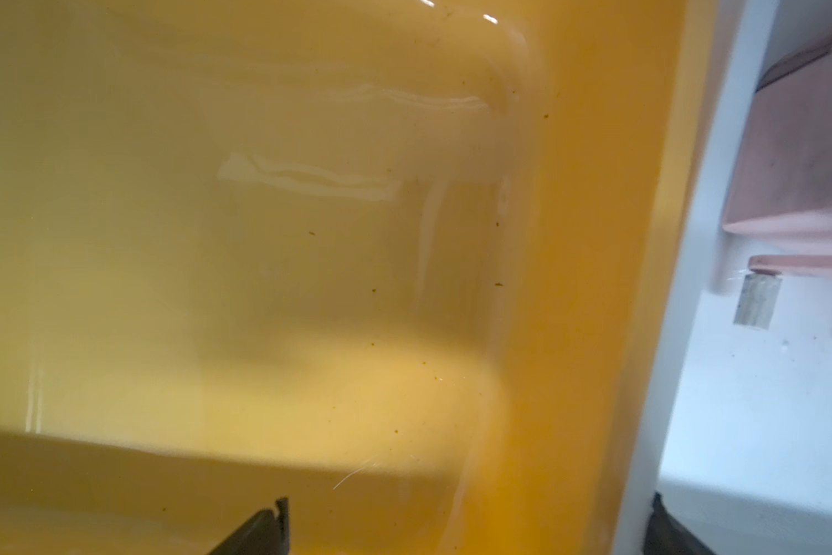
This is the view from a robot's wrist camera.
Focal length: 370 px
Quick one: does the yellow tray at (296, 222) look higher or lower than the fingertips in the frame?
higher
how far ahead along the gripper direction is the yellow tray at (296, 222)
7.5 centimeters
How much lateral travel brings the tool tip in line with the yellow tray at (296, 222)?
left 5.8 centimeters
